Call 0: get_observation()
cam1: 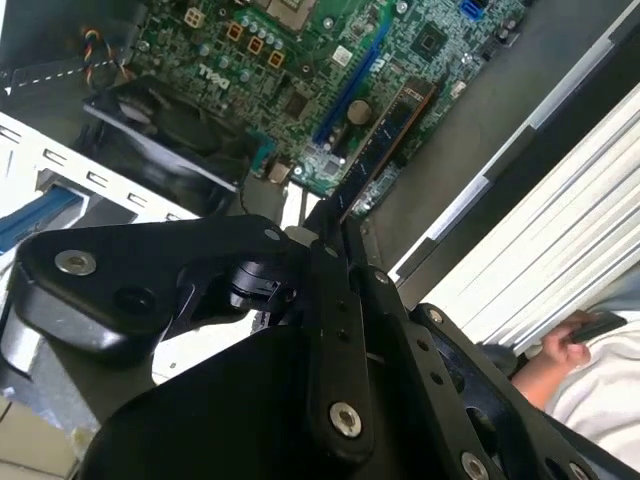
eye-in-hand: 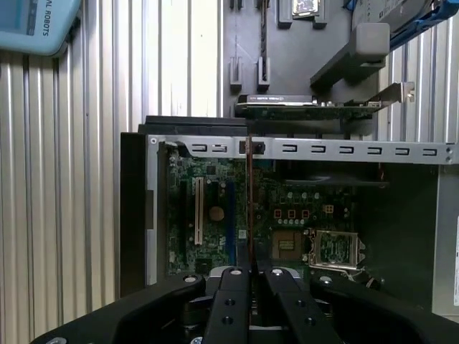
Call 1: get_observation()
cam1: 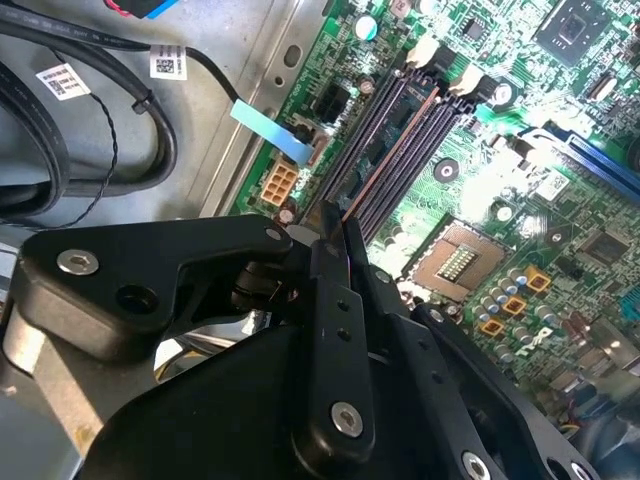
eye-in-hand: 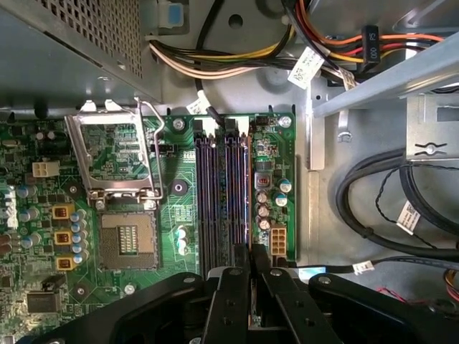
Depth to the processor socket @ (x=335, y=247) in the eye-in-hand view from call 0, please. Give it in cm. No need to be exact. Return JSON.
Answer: {"result_cm": 38}
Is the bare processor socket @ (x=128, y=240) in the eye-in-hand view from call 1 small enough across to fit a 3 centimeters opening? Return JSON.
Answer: {"result": false}
